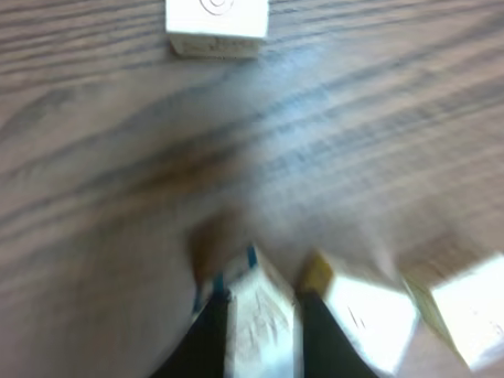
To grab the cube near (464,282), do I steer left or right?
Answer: Right.
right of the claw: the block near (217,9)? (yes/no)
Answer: No.
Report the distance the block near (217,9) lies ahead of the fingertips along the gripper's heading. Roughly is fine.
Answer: Approximately 5 cm.
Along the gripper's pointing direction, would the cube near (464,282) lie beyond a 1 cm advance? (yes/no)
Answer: Yes.
